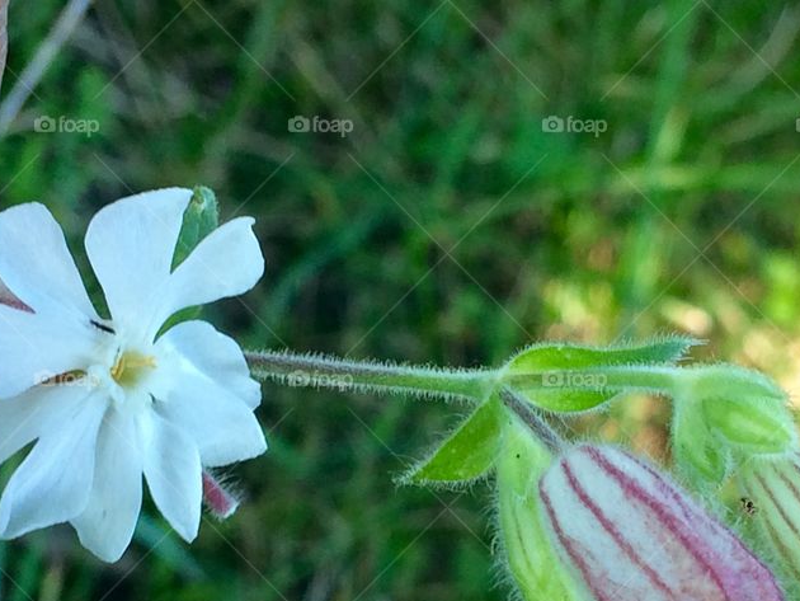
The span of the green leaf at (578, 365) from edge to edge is 0.004 meters.
